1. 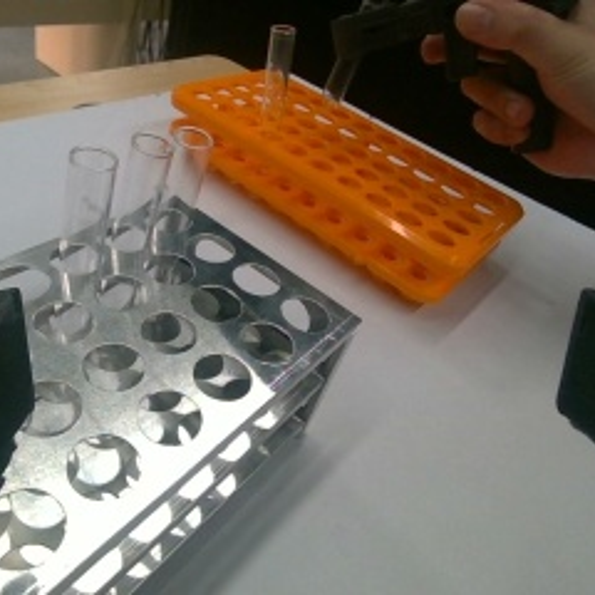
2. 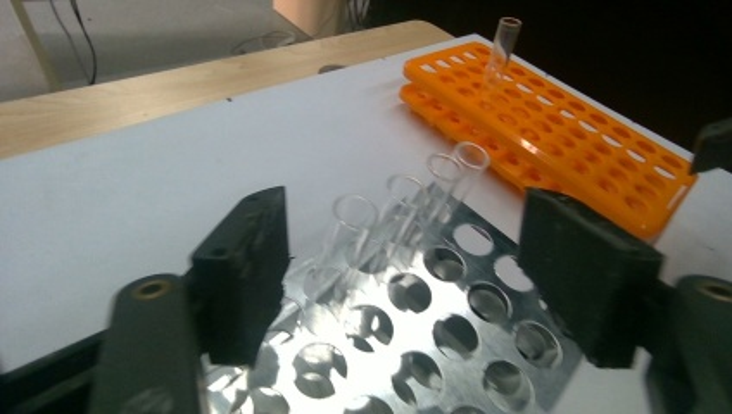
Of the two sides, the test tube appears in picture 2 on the right.
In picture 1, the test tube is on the left.
